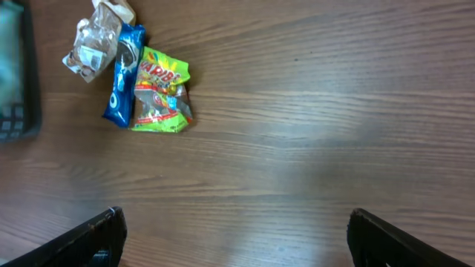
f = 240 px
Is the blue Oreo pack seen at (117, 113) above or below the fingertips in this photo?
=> above
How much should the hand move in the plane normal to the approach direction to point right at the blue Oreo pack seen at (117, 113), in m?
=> left 0.225 m; down 0.085 m
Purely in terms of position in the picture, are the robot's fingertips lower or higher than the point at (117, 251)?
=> higher
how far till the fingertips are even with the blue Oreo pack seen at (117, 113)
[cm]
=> about 35.3 cm
